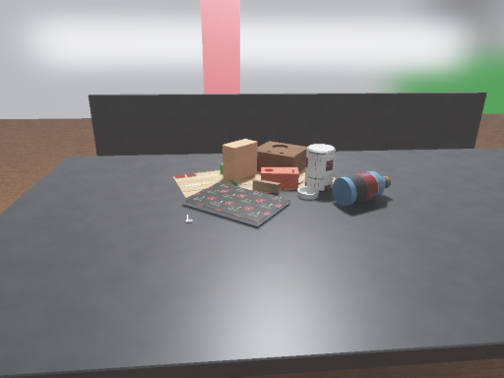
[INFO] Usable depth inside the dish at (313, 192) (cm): 1.2
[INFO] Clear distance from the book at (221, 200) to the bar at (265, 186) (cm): 3.2
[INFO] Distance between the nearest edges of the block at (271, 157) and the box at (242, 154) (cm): 1.3
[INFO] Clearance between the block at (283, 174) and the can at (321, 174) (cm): 1.7
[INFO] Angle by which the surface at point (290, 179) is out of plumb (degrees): 0
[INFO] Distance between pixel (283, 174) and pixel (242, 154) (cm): 13.5
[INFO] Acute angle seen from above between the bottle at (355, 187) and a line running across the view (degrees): 29
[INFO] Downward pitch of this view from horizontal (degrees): 22
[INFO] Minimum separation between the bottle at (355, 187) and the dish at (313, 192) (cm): 3.7
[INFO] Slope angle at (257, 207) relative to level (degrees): 0
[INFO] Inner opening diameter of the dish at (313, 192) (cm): 4.9
